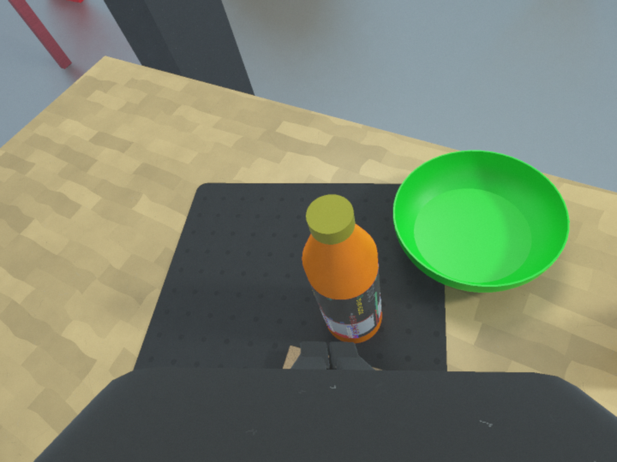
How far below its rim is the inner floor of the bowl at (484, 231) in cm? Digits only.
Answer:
3.8
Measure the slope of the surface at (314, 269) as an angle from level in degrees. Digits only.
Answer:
67
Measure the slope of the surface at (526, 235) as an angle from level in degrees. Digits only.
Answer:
1
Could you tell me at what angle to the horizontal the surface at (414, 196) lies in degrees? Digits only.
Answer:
51
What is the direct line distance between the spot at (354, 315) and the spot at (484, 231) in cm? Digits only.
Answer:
18.2
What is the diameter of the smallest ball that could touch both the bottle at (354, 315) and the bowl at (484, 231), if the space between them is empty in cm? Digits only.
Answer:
4.2
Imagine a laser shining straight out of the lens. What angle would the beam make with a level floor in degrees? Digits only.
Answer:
56
